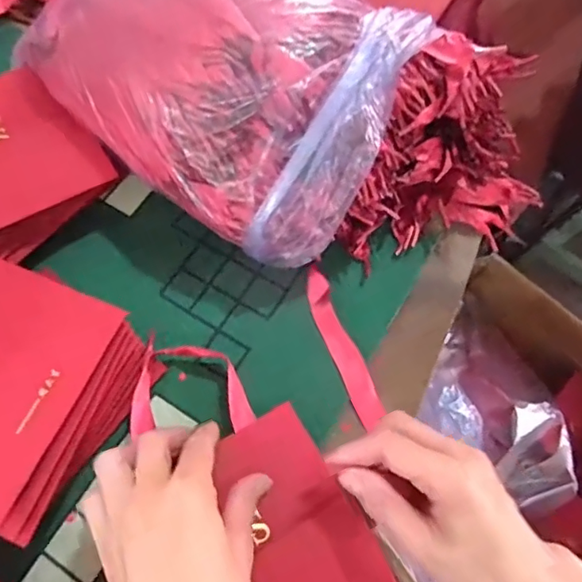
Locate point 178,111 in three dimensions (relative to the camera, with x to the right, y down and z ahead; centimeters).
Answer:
(-7.5, -11.9, 34.3)

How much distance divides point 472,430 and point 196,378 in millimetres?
399

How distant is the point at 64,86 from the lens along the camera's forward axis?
15.38 inches

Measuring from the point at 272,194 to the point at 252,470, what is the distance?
18.7 centimetres

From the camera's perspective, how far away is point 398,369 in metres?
0.41

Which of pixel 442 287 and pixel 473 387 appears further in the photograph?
pixel 473 387

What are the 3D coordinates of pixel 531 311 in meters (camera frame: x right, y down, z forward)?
(0.357, 0.030, 0.792)

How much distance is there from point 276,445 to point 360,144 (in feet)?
0.70

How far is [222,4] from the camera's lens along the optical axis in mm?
341

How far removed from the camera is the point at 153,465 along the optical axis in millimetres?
302

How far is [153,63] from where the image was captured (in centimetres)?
34.5

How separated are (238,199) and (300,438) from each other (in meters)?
0.17

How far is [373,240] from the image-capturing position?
44.0 cm

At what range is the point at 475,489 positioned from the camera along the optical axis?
290mm

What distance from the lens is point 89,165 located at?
423 mm

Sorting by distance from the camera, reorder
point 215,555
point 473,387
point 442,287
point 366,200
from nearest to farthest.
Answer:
1. point 215,555
2. point 366,200
3. point 442,287
4. point 473,387

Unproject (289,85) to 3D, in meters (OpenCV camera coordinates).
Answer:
(-0.001, -0.136, 0.342)

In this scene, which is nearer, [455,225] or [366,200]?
[366,200]

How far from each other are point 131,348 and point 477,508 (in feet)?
0.77

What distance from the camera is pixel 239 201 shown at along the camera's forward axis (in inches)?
14.10

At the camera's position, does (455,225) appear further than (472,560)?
Yes

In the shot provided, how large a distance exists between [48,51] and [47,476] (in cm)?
30.3

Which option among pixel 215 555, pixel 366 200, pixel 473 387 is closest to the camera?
pixel 215 555
